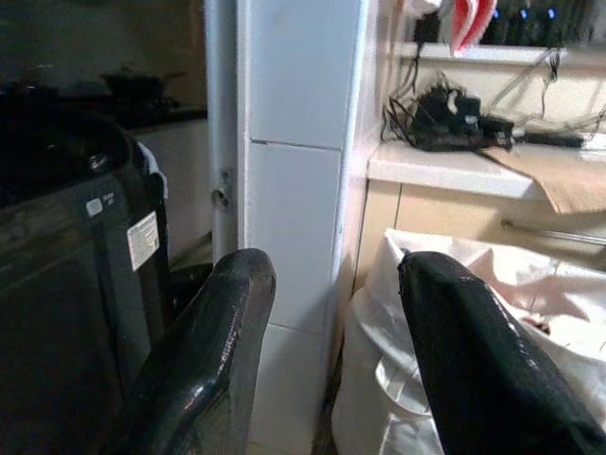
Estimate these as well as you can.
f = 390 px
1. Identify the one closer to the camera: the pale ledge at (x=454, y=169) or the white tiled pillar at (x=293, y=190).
the white tiled pillar
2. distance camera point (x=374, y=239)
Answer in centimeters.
73.8 centimeters
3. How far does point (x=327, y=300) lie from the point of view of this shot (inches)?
21.3 inches
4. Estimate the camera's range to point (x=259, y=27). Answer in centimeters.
41.3 centimeters
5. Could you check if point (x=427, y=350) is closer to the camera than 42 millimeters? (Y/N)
N
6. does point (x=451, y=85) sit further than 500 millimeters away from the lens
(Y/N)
Y
